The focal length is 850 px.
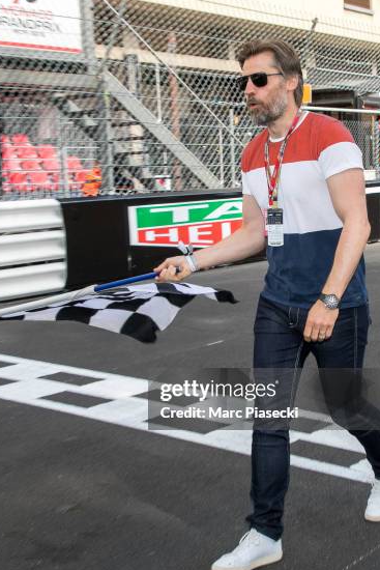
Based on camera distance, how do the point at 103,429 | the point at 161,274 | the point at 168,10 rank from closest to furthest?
the point at 161,274
the point at 103,429
the point at 168,10

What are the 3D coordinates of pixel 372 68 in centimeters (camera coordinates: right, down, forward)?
(375, -444, 1747)

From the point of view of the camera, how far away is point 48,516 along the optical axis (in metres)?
3.50

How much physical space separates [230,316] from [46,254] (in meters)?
2.38

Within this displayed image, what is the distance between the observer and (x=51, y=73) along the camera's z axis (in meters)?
11.1

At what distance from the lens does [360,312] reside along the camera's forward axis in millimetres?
3076

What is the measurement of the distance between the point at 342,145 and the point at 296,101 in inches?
12.2

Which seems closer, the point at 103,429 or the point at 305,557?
the point at 305,557

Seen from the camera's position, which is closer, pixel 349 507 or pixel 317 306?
pixel 317 306

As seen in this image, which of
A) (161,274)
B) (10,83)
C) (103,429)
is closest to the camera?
(161,274)

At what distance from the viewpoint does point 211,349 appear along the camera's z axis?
6.51 meters

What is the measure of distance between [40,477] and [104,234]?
5.90 meters

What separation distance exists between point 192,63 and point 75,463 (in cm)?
1052

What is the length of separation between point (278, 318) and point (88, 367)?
316 centimetres

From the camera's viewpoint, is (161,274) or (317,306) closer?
(317,306)

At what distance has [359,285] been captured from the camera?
10.1 feet

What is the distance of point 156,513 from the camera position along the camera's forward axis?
350 centimetres

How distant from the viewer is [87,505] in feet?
11.8

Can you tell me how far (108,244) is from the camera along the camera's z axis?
9.69 metres

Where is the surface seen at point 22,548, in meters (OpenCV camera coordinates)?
(-0.63, 1.00, 3.20)

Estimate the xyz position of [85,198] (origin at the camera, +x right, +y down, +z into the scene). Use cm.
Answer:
(-118, -97, 957)

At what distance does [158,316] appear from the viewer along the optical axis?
302cm

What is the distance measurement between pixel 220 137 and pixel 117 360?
6083mm
